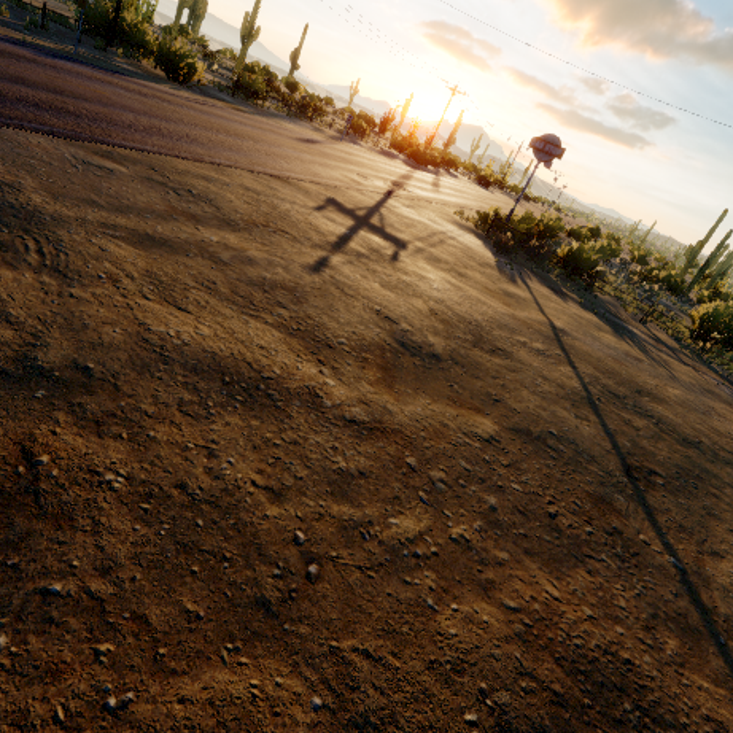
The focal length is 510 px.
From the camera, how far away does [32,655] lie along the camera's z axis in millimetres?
2314

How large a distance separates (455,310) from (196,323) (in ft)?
19.0

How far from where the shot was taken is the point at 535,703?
3.30 metres

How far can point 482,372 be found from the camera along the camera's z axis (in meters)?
7.90

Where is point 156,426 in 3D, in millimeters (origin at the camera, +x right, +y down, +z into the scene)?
(-1563, 445, 3828)

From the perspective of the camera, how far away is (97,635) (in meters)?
2.52

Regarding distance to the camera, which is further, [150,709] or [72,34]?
[72,34]

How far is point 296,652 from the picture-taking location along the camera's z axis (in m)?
2.91

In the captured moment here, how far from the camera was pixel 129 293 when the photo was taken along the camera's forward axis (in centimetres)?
512

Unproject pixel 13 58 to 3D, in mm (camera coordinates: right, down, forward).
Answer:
(-8228, -7223, 11873)

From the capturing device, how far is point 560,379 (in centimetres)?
915

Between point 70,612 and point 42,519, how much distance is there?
580 millimetres

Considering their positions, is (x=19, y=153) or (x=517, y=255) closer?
(x=19, y=153)

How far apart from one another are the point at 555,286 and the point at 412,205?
255 inches

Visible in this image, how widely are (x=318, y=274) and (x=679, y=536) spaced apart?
6.10m

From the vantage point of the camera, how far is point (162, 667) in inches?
100

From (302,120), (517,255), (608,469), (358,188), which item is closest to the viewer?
(608,469)

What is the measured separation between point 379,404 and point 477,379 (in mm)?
2492

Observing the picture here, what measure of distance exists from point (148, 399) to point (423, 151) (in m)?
48.1

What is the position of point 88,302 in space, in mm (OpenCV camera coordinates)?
(-2521, -585, 4644)

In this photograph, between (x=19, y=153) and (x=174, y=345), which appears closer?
(x=174, y=345)

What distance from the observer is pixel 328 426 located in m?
4.90

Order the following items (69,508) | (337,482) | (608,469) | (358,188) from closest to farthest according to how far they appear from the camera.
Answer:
(69,508) → (337,482) → (608,469) → (358,188)
